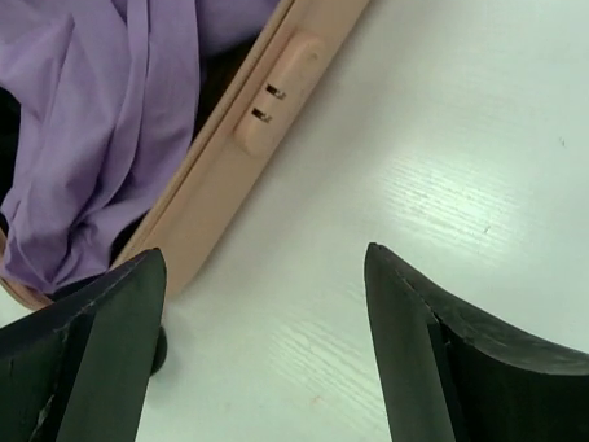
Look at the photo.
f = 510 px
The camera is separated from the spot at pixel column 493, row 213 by 31.1 centimeters.
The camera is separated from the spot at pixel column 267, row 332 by 37.5 centimeters.
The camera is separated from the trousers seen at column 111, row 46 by 28.5 centimeters.
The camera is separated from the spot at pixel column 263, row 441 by 36.6 centimeters.
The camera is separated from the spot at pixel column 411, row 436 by 10.0 centimeters.
